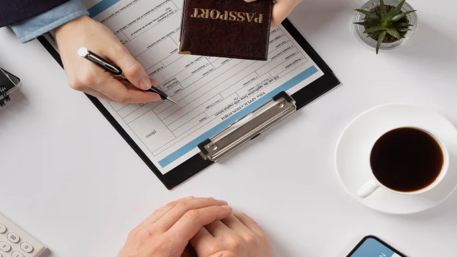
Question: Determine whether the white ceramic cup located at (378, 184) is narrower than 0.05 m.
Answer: No

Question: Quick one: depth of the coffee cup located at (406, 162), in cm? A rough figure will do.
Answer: Roughly 60 cm

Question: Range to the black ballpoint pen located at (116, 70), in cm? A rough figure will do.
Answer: Roughly 59 cm

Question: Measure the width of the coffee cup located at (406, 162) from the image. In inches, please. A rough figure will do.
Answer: Roughly 3 in

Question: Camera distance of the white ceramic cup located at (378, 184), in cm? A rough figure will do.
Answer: Roughly 57 cm

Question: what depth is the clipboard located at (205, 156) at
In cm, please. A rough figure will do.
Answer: Roughly 64 cm

